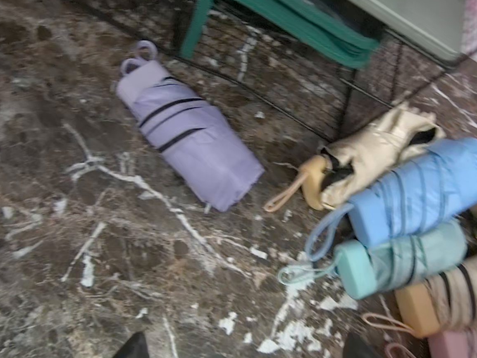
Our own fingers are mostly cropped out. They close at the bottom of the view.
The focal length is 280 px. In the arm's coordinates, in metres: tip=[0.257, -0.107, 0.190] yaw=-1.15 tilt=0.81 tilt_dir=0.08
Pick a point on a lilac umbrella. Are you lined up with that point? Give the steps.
Lilac umbrella: at (189, 135)
Spot straight below the gripper: (181, 301)
Gap right in the image ≈ -0.006 m (as if seen from straight overhead; perspective puts the point's pixel right of the landing spot)
Gap up in the image ≈ 0.139 m
Image right, in the arm's axes = (cos(yaw), sin(yaw)) = (cos(-1.15), sin(-1.15)) = (0.408, -0.913)
Image up, in the arm's axes = (-sin(yaw), cos(yaw)) = (0.913, 0.408)
Move = gap right × image right + gap up × image up = -0.006 × (0.408, -0.913) + 0.139 × (0.913, 0.408) = (0.124, 0.062) m
Target = tip + move = (0.257, -0.107) + (0.124, 0.062) = (0.381, -0.045) m
Length of the move = √(0.124² + 0.062²) = 0.139 m
Lined up (within 0.02 m)? 0.139 ≥ 0.02, so no
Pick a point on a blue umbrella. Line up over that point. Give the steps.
Blue umbrella: at (420, 191)
Spot straight below the gripper: (181, 301)
Gap right in the image ≈ 0.218 m
Gap up in the image ≈ 0.095 m
Image right, in the arm's axes = (cos(yaw), sin(yaw)) = (cos(-1.15), sin(-1.15)) = (0.408, -0.913)
Image up, in the arm's axes = (-sin(yaw), cos(yaw)) = (0.913, 0.408)
Move = gap right × image right + gap up × image up = 0.218 × (0.408, -0.913) + 0.095 × (0.913, 0.408) = (0.176, -0.160) m
Target = tip + move = (0.257, -0.107) + (0.176, -0.160) = (0.433, -0.267) m
Length of the move = √(0.176² + (-0.160)²) = 0.238 m
Lined up already (within 0.02 m)? 0.238 ≥ 0.02, so no
